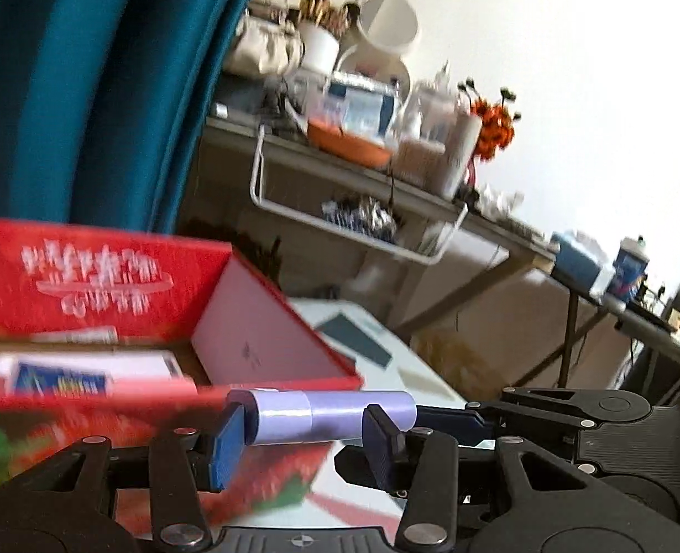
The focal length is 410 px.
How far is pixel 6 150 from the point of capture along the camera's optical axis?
0.319m

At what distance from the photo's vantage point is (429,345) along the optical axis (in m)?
1.251

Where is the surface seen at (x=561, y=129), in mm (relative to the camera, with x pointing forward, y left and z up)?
(1141, -721, 487)

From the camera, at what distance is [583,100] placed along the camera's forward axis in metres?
1.121

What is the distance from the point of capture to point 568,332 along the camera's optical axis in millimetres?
1284

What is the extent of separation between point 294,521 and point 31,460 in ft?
0.671

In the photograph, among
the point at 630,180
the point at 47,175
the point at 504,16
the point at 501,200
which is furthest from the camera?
the point at 630,180

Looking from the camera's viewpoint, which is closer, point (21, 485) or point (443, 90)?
point (21, 485)

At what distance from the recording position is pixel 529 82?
107.5cm

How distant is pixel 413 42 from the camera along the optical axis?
95.5 cm

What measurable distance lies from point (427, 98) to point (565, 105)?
0.518 m

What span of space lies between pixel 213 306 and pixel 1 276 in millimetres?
217

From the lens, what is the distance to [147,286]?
37.0cm

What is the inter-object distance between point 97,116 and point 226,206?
2.447 feet

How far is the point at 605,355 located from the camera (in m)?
1.547

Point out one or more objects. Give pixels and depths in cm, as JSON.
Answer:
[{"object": "open red box", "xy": [106, 274], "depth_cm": 34.0}, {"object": "small lavender tube", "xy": [328, 417], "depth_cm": 15.4}]

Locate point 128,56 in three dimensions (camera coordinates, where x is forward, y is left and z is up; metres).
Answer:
(0.385, 0.236, 0.264)

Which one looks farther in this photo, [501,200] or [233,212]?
[233,212]
